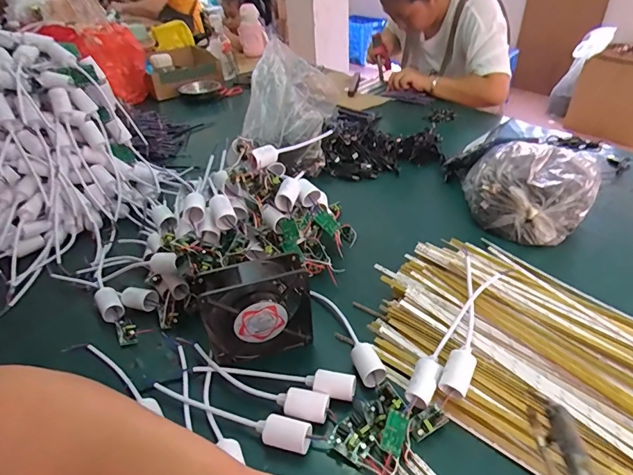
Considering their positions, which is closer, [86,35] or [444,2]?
[444,2]

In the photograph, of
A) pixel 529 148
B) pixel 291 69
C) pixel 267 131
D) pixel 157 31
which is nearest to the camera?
pixel 529 148

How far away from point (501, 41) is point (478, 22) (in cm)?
8.5

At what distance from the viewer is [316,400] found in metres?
0.429

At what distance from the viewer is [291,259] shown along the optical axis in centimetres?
47.5

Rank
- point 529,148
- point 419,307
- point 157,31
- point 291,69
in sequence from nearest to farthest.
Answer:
point 419,307 < point 529,148 < point 291,69 < point 157,31

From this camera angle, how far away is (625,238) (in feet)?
2.140

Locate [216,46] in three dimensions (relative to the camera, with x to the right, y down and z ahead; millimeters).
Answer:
(-381, -730, 1623)

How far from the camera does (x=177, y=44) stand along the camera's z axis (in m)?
1.677

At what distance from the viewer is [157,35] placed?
167.4 cm

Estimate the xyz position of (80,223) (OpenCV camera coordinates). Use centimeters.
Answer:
(-41.5, -2.3, 74.2)

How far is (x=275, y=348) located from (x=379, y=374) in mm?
132

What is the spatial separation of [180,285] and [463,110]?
997mm

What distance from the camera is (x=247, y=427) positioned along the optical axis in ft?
1.372

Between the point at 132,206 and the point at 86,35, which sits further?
the point at 86,35

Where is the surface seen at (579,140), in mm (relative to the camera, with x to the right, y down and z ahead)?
(618, -227, 961)

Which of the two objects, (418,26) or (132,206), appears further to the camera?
(418,26)

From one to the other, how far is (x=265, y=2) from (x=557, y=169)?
6.922 ft

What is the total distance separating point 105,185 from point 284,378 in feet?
1.781

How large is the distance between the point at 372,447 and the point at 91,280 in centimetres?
50.0

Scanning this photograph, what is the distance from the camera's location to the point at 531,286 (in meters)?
0.507

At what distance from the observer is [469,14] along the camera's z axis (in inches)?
46.02

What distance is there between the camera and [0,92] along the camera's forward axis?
0.725m
